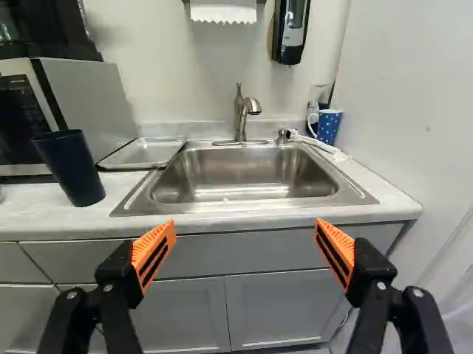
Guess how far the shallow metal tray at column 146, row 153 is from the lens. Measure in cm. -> 72.8 cm
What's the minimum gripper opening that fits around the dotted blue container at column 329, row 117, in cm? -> 8.3 cm
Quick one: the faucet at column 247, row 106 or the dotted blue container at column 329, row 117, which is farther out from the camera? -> the dotted blue container
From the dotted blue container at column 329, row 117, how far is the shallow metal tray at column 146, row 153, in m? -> 0.767 m
